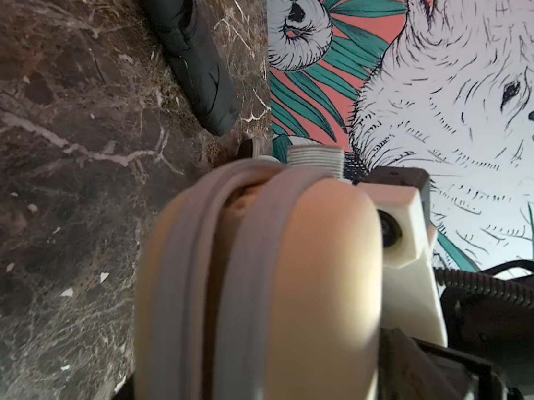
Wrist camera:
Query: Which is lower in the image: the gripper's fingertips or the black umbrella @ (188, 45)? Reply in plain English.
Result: The gripper's fingertips are lower in the image.
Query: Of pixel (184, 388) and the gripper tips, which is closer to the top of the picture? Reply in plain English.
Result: The gripper tips are closer to the top edge than pixel (184, 388).
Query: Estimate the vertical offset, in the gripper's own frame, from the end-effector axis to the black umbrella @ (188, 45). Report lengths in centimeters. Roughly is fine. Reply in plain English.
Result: In gripper coordinates, the vertical correction needed to align with the black umbrella @ (188, 45) is 4 centimeters up.
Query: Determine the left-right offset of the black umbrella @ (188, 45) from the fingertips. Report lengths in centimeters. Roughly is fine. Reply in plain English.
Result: Laterally, the black umbrella @ (188, 45) lies away from the gripper tips by 8 centimeters to the left.
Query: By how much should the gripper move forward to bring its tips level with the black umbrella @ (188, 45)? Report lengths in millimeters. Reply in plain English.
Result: The remaining forward travel before the fingers are even with the black umbrella @ (188, 45) is 230 millimeters.
